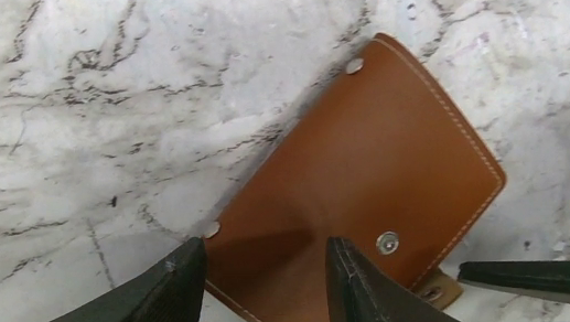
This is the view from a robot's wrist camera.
Operator: For the point at (x=101, y=128) and the point at (x=170, y=268), which is farther from the camera?
Robot: The more distant is the point at (x=101, y=128).
Operator: For the point at (x=311, y=226) and the point at (x=58, y=159), which is farther from the camera?
Robot: The more distant is the point at (x=311, y=226).
Operator: For the point at (x=160, y=163) and the point at (x=493, y=14), which is farther from the camera?
Robot: The more distant is the point at (x=493, y=14).
Operator: I want to know how far the point at (x=296, y=176) is from the camera.
Robot: Looks like 0.161 metres.
Operator: Using depth, how far is the point at (x=296, y=176) from the point at (x=58, y=159)?
Robot: Looks like 0.074 metres.
Operator: Checking: how far is the point at (x=170, y=268) from the point at (x=101, y=128)?
Robot: The distance is about 0.056 metres.
